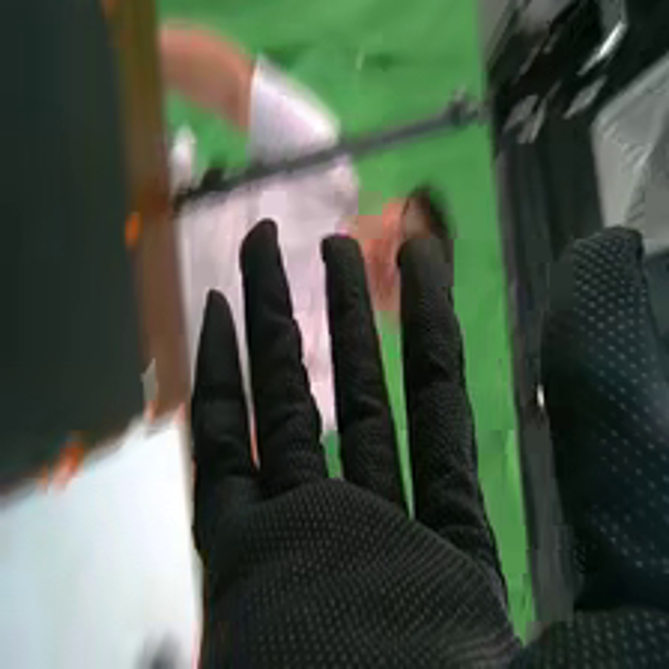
Point (315, 91) to point (52, 114), how far? Answer in cm.
127.5 cm
Please give distance of point (94, 270) from point (371, 171). Answer in cm.
133.4 cm
Could you estimate how far point (527, 398) is from the camera? Answer in cm.
248.5 cm
Estimate the camera's range to point (64, 255). Answer in cm.
24.8 cm
Which lies at the greater depth: point (315, 91) or point (52, 114)?
point (315, 91)
Estimate the true distance between point (180, 568) and point (527, 398). Answer in cm.
263.9 cm
